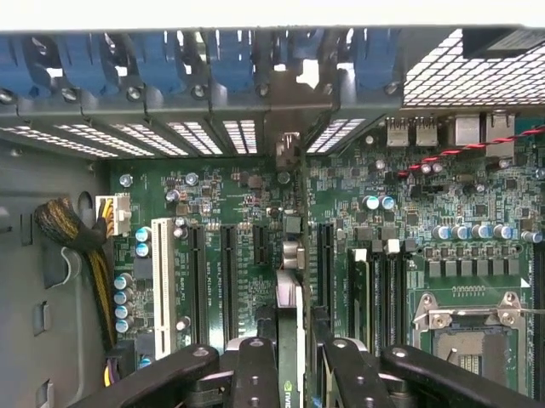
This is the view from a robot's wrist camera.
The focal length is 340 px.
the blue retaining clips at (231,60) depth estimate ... 9.3 centimeters
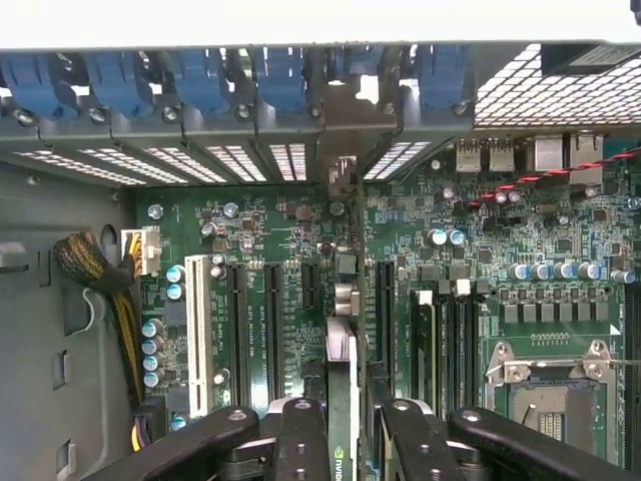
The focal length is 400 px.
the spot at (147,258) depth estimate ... 19.9 centimeters
